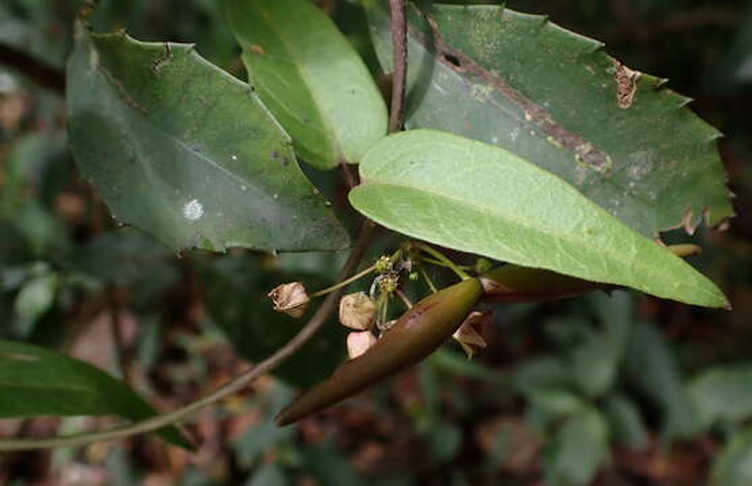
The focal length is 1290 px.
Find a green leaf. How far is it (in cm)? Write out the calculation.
Location: (512, 216)
Opposite edges: (363, 159), (725, 300)
Span in the image = sqrt((725 - 363)^2 + (300 - 159)^2) = 388 px
Actual span: about 6.8 cm
Depth = focal length * actual span / span in the image = 1290 * 6.8 / 388 = 22.6 cm
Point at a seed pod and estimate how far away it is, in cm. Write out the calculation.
Location: (546, 282)
Opposite edges: (484, 290), (697, 250)
Span in the image = sqrt((697 - 484)^2 + (290 - 250)^2) = 217 px
Actual span: about 4.0 cm
Depth = focal length * actual span / span in the image = 1290 * 4.0 / 217 = 23.8 cm
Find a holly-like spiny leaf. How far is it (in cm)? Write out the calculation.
Location: (188, 150)
Opposite edges: (69, 64), (342, 247)
Span in the image = sqrt((342 - 69)^2 + (247 - 64)^2) = 329 px
Actual span: about 6.6 cm
Depth = focal length * actual span / span in the image = 1290 * 6.6 / 329 = 25.9 cm
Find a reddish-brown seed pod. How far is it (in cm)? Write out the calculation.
Location: (390, 348)
Opposite edges: (280, 424), (479, 286)
Span in the image = sqrt((479 - 280)^2 + (424 - 286)^2) = 242 px
Actual span: about 4.3 cm
Depth = focal length * actual span / span in the image = 1290 * 4.3 / 242 = 22.9 cm
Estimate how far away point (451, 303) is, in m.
0.228
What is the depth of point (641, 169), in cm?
26.2
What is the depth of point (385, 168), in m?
0.245
